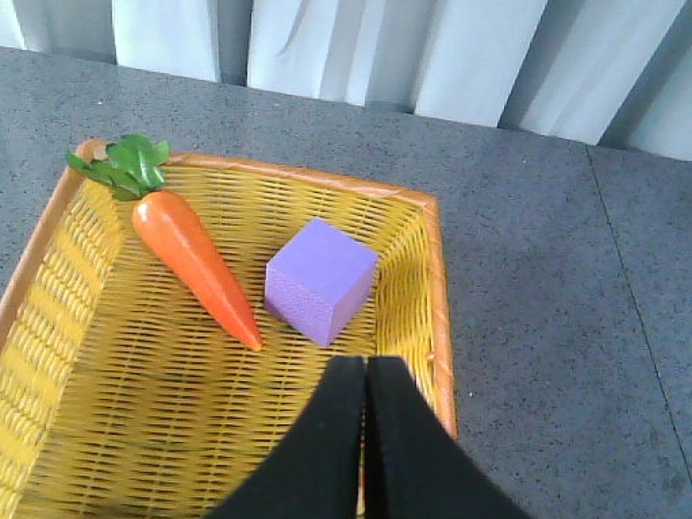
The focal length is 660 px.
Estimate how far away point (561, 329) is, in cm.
58.4
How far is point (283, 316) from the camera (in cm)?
50.8
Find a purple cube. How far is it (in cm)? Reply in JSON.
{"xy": [322, 272], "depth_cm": 47.8}
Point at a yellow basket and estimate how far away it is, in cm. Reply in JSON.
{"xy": [108, 407], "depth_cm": 44.7}
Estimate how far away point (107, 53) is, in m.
0.69
